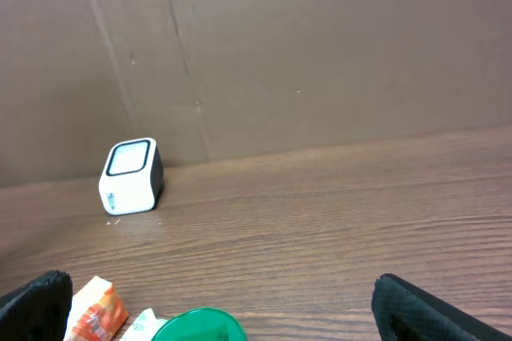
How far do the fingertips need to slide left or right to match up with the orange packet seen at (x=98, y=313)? left 117 mm
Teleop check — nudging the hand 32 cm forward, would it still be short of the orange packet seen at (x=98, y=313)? no
